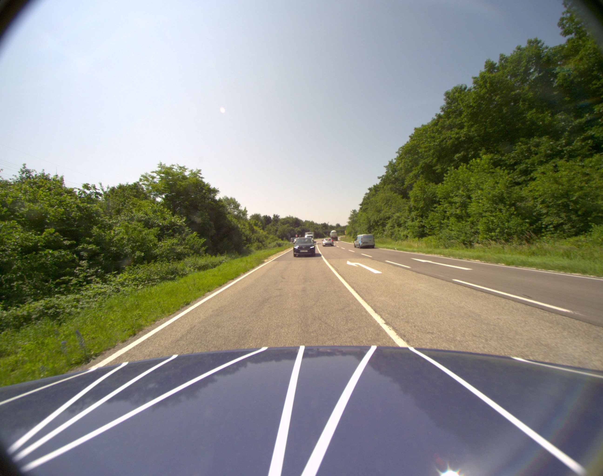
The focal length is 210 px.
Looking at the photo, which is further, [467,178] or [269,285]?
[467,178]

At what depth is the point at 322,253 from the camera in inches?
902

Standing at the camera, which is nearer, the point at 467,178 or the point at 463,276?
the point at 463,276

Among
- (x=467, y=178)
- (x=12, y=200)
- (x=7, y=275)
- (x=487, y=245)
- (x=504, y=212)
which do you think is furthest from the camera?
(x=467, y=178)

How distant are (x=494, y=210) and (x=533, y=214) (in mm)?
2176

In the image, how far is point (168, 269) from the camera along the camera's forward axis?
30.0 ft

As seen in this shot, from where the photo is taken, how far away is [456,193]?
733 inches

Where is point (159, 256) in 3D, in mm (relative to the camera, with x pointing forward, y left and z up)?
(11411, 7720, -893)

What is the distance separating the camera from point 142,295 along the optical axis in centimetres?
665

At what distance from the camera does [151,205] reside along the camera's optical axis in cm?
1687

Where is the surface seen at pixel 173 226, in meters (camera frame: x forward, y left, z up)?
(15.64, 9.52, 1.07)

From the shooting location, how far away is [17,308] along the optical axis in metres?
5.43

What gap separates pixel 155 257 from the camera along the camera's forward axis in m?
11.2

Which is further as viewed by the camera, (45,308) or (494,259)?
(494,259)

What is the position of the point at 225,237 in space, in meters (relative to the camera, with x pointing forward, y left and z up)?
(24.53, 8.91, 0.32)

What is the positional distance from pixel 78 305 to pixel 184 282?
2862 millimetres

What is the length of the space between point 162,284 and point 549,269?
1546 centimetres

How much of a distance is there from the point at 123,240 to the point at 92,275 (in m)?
1.61

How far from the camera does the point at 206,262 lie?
12516mm

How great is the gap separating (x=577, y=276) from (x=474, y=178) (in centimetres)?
1191

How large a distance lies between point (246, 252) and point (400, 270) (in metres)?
20.9

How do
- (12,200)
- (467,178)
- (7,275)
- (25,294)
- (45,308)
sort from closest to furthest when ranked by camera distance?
(45,308) < (25,294) < (7,275) < (12,200) < (467,178)

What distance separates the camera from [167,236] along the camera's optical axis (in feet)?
47.9
